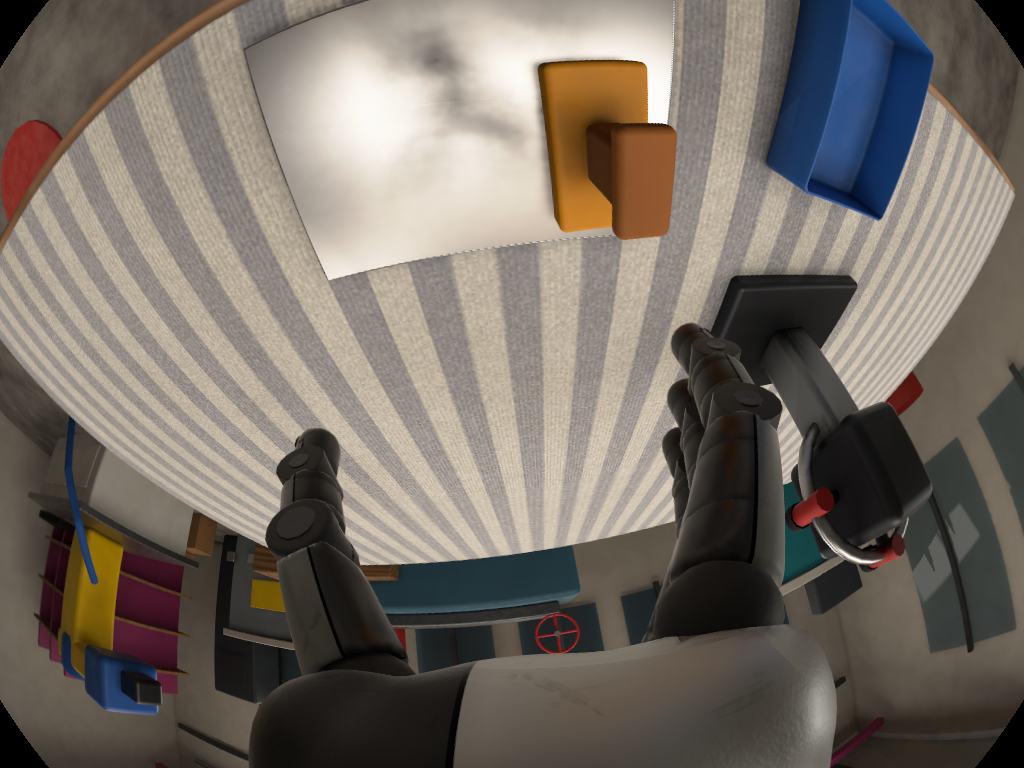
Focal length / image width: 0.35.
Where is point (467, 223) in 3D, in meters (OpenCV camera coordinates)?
(-0.036, -0.128, 0.269)

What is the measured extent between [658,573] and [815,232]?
14.465ft

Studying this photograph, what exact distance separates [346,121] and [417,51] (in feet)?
0.226

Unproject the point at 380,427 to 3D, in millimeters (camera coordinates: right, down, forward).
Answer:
(-189, 62, 495)

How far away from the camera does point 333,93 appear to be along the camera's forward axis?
0.168 m

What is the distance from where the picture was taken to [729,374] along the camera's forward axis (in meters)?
0.081

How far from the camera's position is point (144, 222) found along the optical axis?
0.192 meters

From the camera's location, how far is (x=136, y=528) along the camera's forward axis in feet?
5.090

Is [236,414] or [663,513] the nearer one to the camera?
[236,414]

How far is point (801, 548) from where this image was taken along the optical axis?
199.0 centimetres

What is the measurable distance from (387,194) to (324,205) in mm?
52

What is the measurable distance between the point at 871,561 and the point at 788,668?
0.447 metres

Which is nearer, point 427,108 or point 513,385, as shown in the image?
point 427,108

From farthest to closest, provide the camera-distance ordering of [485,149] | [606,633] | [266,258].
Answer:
[606,633], [266,258], [485,149]

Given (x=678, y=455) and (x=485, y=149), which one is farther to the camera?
(x=485, y=149)

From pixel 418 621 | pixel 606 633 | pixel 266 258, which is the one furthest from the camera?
pixel 606 633

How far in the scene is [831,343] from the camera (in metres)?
0.480

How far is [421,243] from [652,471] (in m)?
0.703

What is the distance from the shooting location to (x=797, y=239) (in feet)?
1.019

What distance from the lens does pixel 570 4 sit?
0.456ft

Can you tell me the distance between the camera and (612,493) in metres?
0.838

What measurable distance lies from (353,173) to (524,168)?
128 millimetres

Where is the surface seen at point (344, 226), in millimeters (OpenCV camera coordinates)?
(-135, -127, 251)
